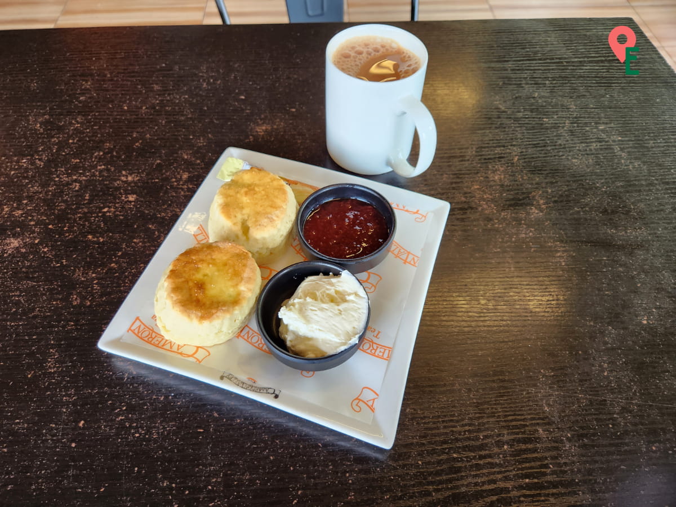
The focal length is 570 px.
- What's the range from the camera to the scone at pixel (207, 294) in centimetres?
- around 39.3 cm
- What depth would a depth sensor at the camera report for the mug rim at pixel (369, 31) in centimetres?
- around 48.4 cm
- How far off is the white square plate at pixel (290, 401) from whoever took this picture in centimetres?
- around 37.8 cm
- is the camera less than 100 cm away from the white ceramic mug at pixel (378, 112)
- yes
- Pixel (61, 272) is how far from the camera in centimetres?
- around 44.6 cm
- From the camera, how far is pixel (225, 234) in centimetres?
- around 43.4 cm
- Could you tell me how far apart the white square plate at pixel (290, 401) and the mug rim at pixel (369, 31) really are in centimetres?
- around 31.0 cm
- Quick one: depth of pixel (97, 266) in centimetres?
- around 45.1 cm
